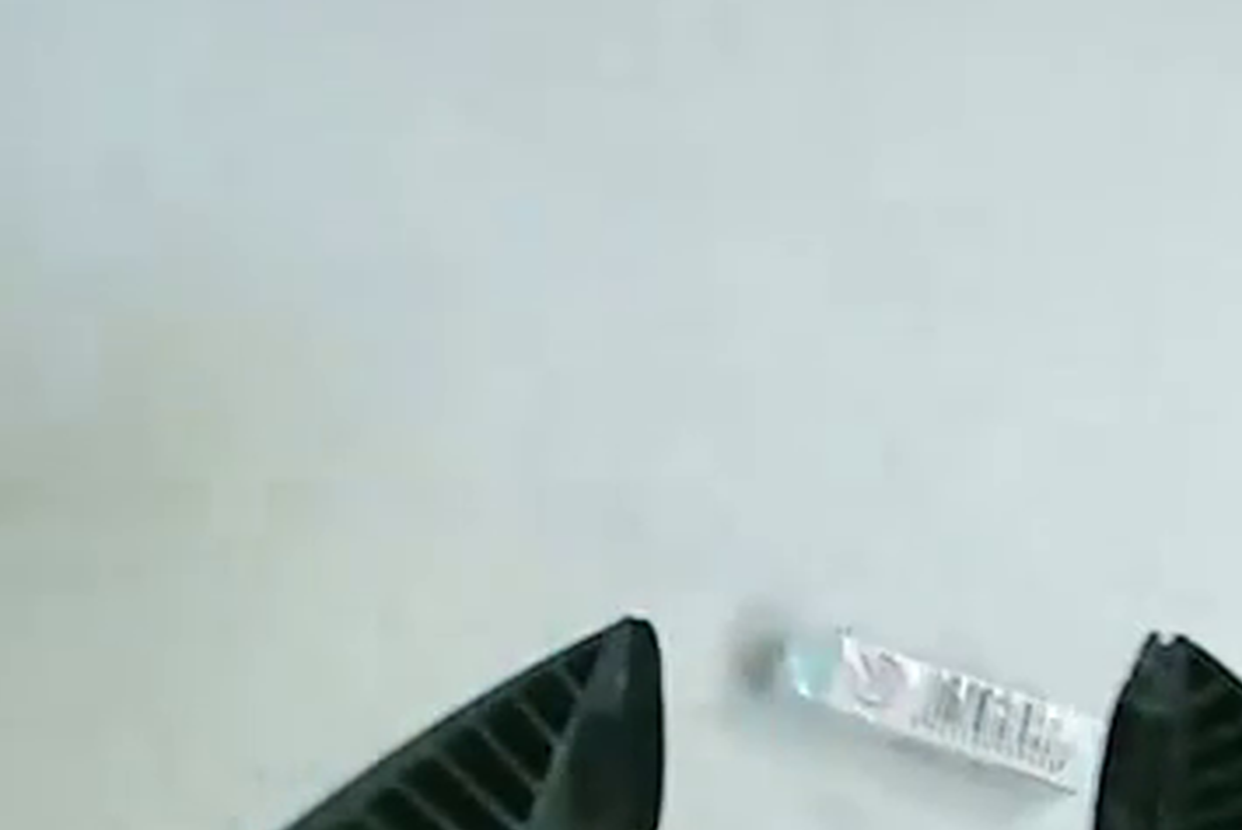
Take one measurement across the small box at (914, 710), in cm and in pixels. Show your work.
Real size ≈ 1.5 cm
Endpoints: (903, 745), (929, 665)
Size in the image = sqrt((929 - 903)^2 + (745 - 665)^2) = 84 px
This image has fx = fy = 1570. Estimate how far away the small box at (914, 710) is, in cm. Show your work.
Depth = focal length * real size / size in the image = 1570 * 1.5 / 84 = 28.0 cm
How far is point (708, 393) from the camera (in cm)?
32.2
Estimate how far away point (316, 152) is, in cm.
32.8
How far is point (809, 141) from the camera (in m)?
0.348
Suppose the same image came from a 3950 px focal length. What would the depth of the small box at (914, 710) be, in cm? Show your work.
Depth = focal length * real size / size in the image = 3950 * 1.5 / 84 = 70.5 cm
